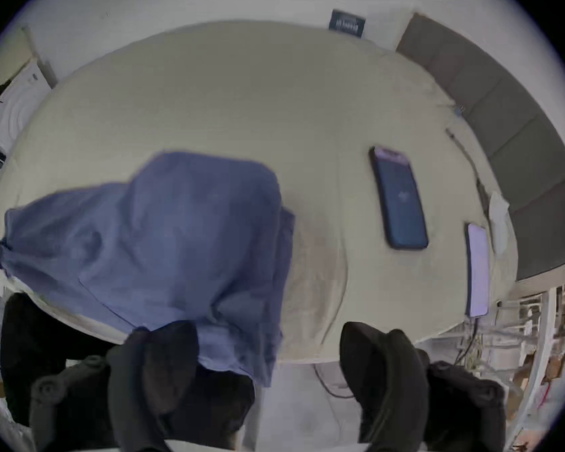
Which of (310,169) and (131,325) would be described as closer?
(131,325)

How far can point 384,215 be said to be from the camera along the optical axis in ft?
0.710

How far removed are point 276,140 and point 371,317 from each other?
0.779ft

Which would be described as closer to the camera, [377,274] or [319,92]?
[377,274]

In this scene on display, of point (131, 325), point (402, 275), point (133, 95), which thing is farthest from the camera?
point (133, 95)

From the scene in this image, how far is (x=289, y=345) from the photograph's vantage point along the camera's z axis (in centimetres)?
16.1

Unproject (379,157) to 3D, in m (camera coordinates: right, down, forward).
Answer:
(0.138, -0.099, 0.240)

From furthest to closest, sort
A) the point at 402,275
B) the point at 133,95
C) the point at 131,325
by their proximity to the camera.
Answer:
the point at 133,95 → the point at 402,275 → the point at 131,325

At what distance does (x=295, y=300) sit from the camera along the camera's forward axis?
0.567ft

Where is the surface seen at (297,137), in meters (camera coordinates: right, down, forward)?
(0.020, -0.117, 0.234)

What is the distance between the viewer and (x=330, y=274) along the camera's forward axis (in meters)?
0.185

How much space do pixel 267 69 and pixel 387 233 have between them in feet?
1.154

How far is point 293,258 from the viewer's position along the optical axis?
0.184m

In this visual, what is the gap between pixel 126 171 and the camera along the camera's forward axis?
188mm

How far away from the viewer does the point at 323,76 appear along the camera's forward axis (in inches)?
11.88

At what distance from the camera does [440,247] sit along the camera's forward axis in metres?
0.218

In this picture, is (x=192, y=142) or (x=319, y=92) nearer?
(x=192, y=142)

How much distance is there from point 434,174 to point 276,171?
0.280 metres

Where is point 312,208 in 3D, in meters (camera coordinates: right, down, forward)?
(0.033, -0.019, 0.205)

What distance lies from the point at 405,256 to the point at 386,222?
49mm

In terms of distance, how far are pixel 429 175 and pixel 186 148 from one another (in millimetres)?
372

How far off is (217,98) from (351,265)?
0.301 meters

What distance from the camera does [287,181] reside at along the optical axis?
0.691 feet
